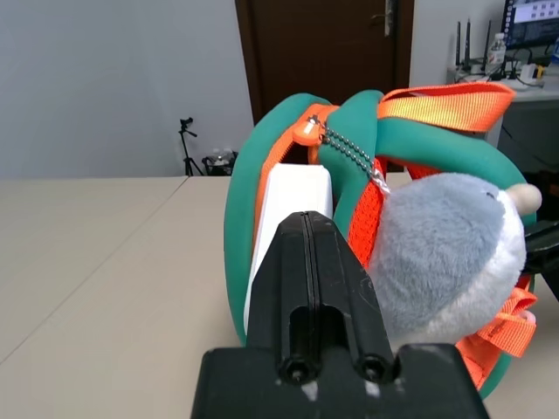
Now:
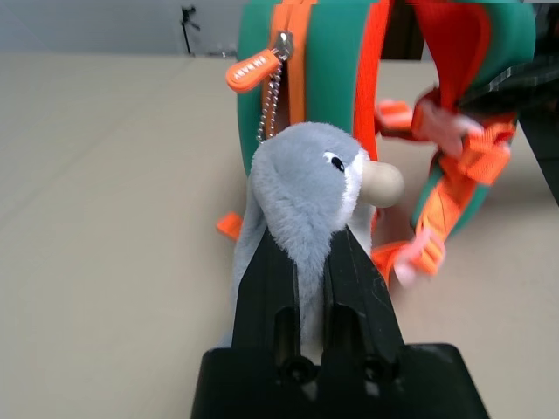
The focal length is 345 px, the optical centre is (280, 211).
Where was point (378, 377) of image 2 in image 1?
on the gripper
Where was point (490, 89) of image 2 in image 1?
hidden
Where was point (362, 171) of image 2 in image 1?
moved
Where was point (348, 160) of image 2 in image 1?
moved
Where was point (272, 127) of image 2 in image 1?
hidden
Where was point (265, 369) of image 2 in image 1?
on the gripper
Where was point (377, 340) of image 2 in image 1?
on the gripper
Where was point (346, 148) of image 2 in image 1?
moved
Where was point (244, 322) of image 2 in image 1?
on the gripper
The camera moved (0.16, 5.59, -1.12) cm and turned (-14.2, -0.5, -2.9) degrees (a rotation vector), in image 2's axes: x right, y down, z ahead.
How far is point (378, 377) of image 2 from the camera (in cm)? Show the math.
Match in image 1: it moves with the camera, so can't triangulate
Depth by eye ≈ 6.3 cm
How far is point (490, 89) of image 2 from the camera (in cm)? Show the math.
Match in image 1: hidden, so can't triangulate
Depth by eye ≈ 19.9 cm
